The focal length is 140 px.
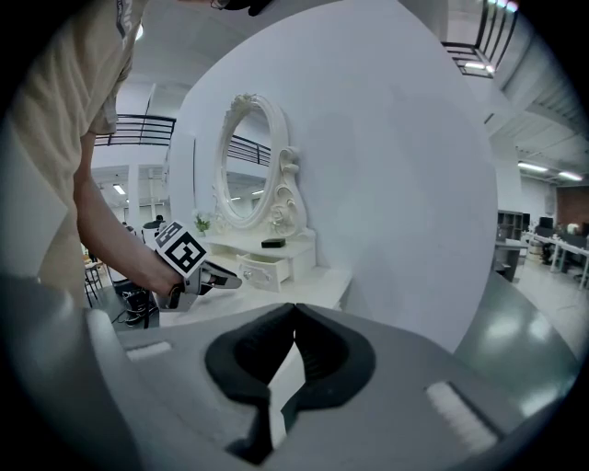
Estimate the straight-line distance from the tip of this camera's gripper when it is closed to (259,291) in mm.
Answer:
277

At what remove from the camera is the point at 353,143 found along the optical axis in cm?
34.5

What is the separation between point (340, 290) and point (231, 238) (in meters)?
0.559

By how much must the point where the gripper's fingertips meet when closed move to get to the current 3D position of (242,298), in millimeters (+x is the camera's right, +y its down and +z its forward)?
(-125, 103, 210)

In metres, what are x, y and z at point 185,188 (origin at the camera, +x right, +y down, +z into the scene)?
(-1.106, -0.484, 1.134)

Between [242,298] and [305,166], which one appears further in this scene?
[305,166]

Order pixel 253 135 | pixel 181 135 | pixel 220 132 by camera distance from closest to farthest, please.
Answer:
pixel 253 135 → pixel 220 132 → pixel 181 135

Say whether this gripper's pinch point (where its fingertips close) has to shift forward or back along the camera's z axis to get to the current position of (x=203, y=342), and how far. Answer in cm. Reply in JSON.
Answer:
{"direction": "back", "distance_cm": 5.8}

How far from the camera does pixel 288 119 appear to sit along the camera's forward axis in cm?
45.1

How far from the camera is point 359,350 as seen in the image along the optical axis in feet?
0.157

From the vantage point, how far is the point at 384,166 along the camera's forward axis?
31.3 cm

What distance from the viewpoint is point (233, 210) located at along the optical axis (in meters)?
0.738

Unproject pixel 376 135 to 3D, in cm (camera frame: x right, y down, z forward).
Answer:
(22.6, -28.1, 30.2)

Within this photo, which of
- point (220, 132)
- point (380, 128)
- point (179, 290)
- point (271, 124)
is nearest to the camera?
point (179, 290)

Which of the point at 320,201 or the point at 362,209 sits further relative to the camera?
the point at 320,201

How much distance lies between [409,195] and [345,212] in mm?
185

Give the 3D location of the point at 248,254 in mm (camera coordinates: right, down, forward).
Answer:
(-152, 59, 435)

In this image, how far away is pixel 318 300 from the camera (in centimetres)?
29.2

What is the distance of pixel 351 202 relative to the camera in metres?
0.387

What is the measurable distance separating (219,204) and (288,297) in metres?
0.713

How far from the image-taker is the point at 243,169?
0.672 meters

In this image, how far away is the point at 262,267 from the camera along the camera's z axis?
34.5 cm

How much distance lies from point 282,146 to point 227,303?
0.524 metres

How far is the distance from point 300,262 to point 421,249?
336mm

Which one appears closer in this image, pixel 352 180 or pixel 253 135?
pixel 352 180

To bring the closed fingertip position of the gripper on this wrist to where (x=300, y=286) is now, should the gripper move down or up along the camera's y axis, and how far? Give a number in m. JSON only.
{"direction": "down", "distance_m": 0.082}

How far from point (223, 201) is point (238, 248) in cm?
43.4
